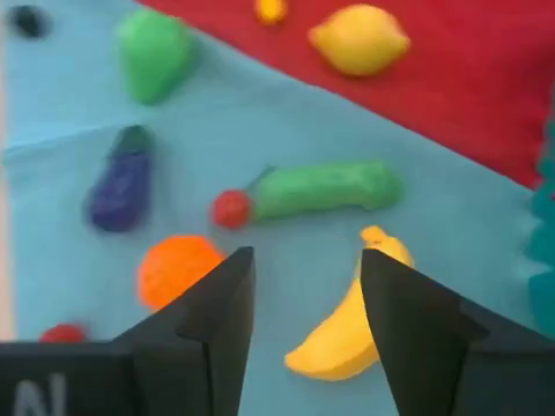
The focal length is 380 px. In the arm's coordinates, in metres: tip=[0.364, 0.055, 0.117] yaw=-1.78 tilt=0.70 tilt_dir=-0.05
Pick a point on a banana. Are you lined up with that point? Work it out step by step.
Banana: pixel (342, 324)
Spot straight below the gripper: (324, 305)
Gap right in the image ≈ 0.010 m
Gap up in the image ≈ -0.011 m
Image right, in the arm's axes = (cos(yaw), sin(yaw)) = (cos(-1.78), sin(-1.78)) = (-0.208, -0.978)
Image up, in the arm's axes = (-sin(yaw), cos(yaw)) = (0.978, -0.208)
Move = gap right × image right + gap up × image up = 0.010 × (-0.208, -0.978) + (-0.011) × (0.978, -0.208) = (-0.013, -0.007) m
Target = tip + move = (0.364, 0.055) + (-0.013, -0.007) = (0.351, 0.048) m
Length of the move = √((-0.013)² + (-0.007)²) = 0.015 m
Lined up (within 0.02 m)? 0.015 < 0.02, so yes
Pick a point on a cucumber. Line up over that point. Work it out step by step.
Cucumber: pixel (322, 188)
Spot straight below the gripper: (324, 305)
Gap right in the image ≈ 0.001 m
Gap up in the image ≈ 0.064 m
Image right, in the arm's axes = (cos(yaw), sin(yaw)) = (cos(-1.78), sin(-1.78)) = (-0.208, -0.978)
Image up, in the arm's axes = (-sin(yaw), cos(yaw)) = (0.978, -0.208)
Move = gap right × image right + gap up × image up = 0.001 × (-0.208, -0.978) + 0.064 × (0.978, -0.208) = (0.062, -0.014) m
Target = tip + move = (0.364, 0.055) + (0.062, -0.014) = (0.426, 0.041) m
Length of the move = √(0.062² + (-0.014)²) = 0.064 m
Lined up before moving (within 0.02 m)? 0.064 ≥ 0.02, so no
